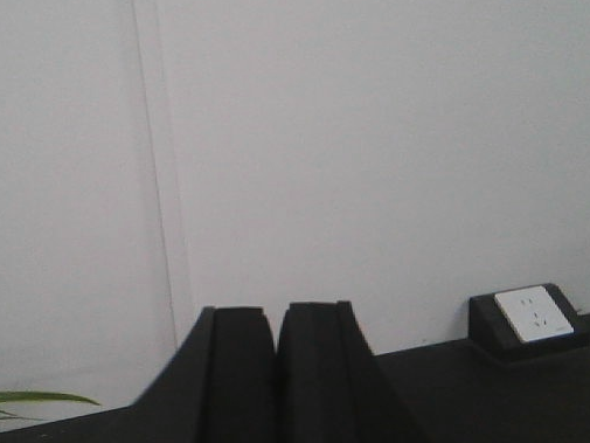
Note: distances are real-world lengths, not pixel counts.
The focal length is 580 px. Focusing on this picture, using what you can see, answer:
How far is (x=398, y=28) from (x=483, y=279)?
0.41 meters

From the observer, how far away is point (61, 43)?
0.68 m

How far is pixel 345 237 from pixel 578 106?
41.3cm

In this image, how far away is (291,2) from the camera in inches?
29.36

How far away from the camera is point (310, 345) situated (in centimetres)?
10.2

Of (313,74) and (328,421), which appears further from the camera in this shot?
(313,74)

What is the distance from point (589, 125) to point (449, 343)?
1.313 ft

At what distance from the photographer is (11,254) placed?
0.73 meters

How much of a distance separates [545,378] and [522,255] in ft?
0.66

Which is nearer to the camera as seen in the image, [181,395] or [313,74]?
[181,395]

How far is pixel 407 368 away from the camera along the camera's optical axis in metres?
0.86

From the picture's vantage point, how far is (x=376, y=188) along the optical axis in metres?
0.84

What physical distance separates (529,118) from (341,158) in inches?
11.80

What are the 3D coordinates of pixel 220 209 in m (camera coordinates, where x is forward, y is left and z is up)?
(0.785, 0.102, 0.016)

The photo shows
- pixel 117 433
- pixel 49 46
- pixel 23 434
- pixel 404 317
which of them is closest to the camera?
pixel 117 433

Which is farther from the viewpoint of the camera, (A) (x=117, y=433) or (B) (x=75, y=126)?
(B) (x=75, y=126)

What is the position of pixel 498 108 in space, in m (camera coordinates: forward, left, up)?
(0.861, -0.299, 0.168)

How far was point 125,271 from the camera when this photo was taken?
2.528 feet

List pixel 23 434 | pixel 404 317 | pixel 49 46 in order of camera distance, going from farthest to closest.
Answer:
pixel 404 317 > pixel 23 434 > pixel 49 46

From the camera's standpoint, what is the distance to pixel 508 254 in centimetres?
92.8

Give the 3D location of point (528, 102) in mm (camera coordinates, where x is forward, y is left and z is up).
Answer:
(872, -347, 178)

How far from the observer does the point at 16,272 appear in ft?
2.41

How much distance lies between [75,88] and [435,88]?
1.603 feet
